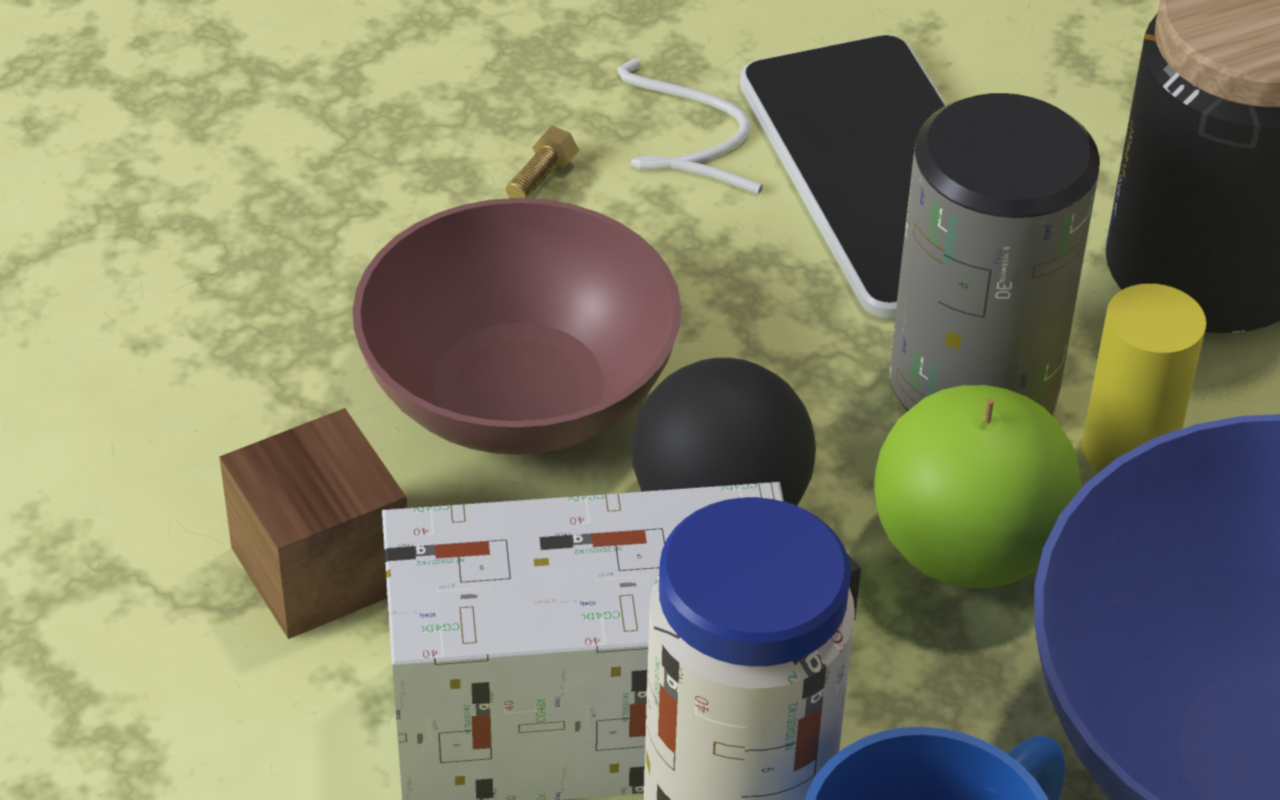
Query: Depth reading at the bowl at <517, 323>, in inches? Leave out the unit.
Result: 43.7
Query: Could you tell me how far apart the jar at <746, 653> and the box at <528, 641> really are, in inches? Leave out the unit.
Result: 4.3
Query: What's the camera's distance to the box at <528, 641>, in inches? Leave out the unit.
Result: 35.5
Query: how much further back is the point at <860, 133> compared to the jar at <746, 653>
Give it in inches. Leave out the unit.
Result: 14.6
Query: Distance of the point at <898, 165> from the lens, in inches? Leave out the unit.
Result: 46.2
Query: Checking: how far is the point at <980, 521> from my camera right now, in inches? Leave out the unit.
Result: 38.6
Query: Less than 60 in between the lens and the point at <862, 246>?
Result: yes
